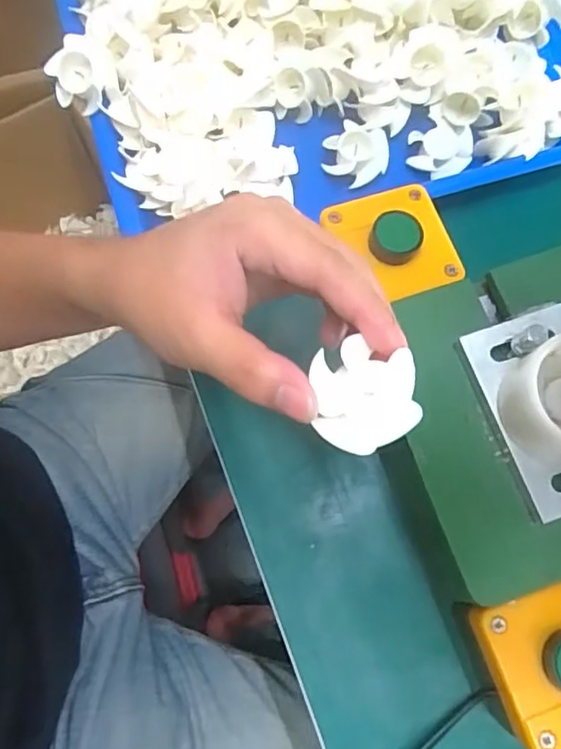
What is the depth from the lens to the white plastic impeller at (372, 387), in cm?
22.5
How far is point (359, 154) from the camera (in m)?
0.39
